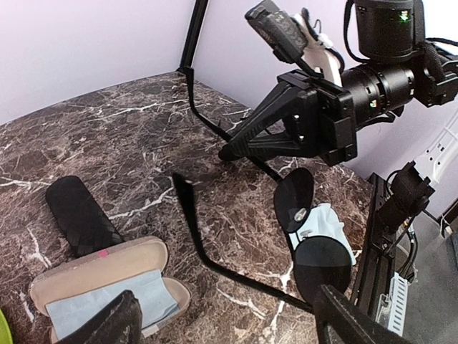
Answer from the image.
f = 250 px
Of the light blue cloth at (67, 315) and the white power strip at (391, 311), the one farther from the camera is the white power strip.
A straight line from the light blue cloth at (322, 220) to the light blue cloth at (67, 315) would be 40.2 cm long.
